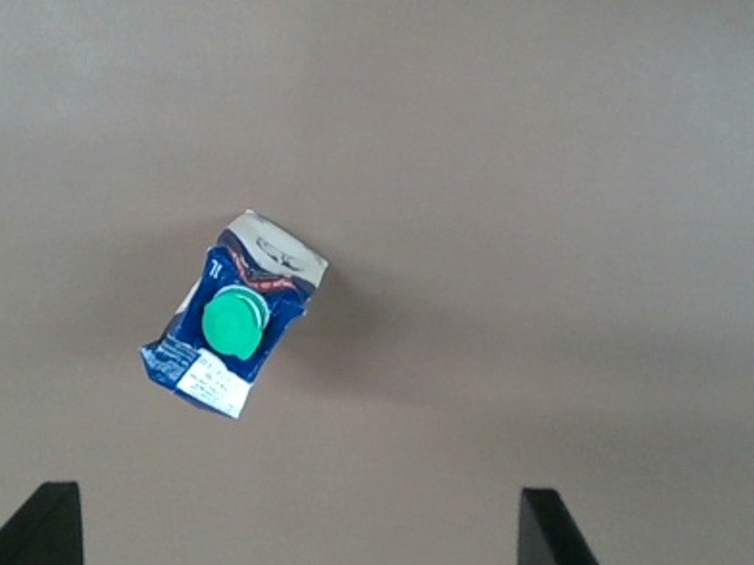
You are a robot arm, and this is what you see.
Is the pointing axis of your fingers within 3 cm of the milk? -> No.
The milk: how far in front of the fingers, along the direction the hand points? Use a full sentence. -> In the pointing direction, the distance still to close between the jaws and the milk is 21.2 cm.
